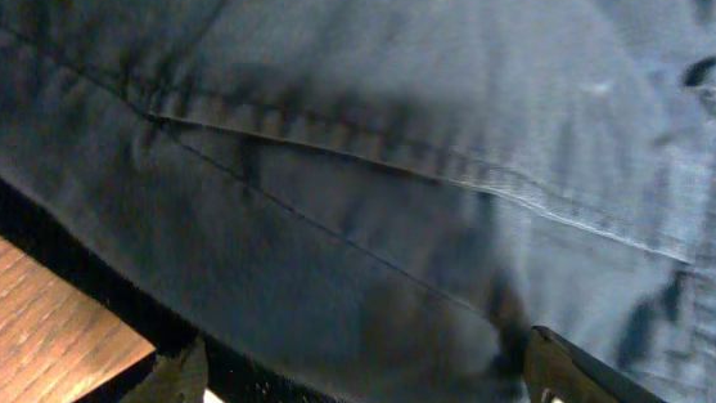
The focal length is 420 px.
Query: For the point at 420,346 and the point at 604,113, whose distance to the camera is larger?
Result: Of the point at 420,346 and the point at 604,113, the one farther from the camera is the point at 604,113.
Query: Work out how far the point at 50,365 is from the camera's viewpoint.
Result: From the lens, the point at 50,365 is about 109 mm away.
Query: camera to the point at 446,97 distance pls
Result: From the viewpoint of this photo, the point at 446,97 is 111 mm away.
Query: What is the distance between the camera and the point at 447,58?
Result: The depth of the point at 447,58 is 113 mm.
